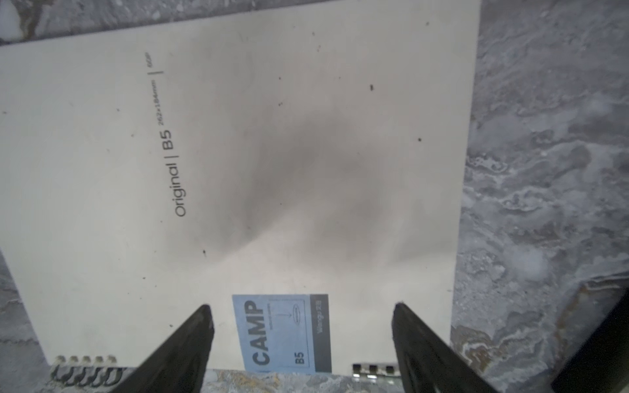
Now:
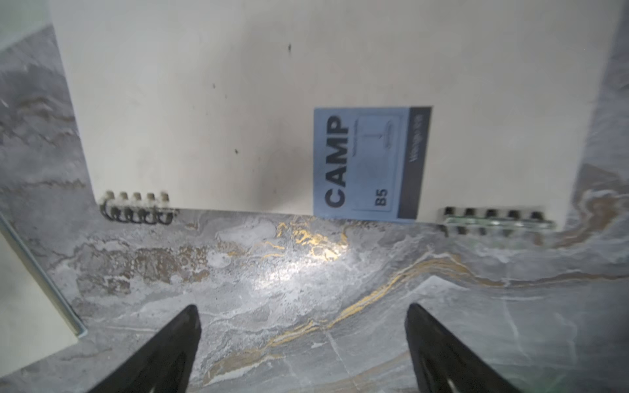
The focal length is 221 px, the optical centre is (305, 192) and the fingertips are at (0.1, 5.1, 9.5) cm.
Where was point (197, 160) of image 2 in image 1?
[137, 330]
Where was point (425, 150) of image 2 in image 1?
[328, 325]
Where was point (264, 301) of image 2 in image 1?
out of view
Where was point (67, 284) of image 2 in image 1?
out of view
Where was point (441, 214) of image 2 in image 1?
[350, 369]
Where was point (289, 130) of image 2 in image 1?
[213, 310]
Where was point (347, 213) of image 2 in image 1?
[274, 369]
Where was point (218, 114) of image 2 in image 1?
[149, 297]
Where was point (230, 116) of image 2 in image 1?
[160, 299]
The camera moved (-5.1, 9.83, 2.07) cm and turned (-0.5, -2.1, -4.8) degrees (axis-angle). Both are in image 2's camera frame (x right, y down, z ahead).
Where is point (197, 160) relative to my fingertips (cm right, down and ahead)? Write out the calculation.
In image 1: (137, 330)
Lens distortion: small, but non-square pixels can throw off triangulation
Depth by eye ~ 13.7 cm
Right of the camera = (x - centre x) * depth / focal length = (197 - 305) * 13.7 / 221 = -6.7 cm
Down from the camera = (y - centre y) * depth / focal length = (160 - 192) * 13.7 / 221 = -2.0 cm
From the fingertips = (right, down, depth) - fingertips = (-6.7, -2.0, 13.7) - (0.1, 5.1, 9.5) = (-6.8, -7.1, 4.2) cm
If I closed now, would that point be between the fingertips? no
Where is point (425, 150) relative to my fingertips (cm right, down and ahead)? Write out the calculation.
In image 1: (328, 325)
Lens distortion: small
With the camera's turn undone = (328, 325) rotated by (0.5, 2.1, 4.8) degrees = (325, 325)
Shift in y = 325 - 150 = 175 px
Pixels from centre = 325 - 192 = 133 px
Depth = (focal length * move down - pixels from centre * move ahead) / shift = (221 * 9.83 - 133 * 2.07) / 175 = (2172.43 - 275.31) / 175 = 1897.12 / 175 = 10.8 cm
Right of the camera ~ 5.8 cm
Down from the camera ~ -1.9 cm
From the fingertips = (right, down, depth) - fingertips = (5.8, -1.9, 10.8) - (0.1, 5.1, 9.5) = (5.7, -7.0, 1.3) cm
If I closed now, would that point be between the fingertips? no
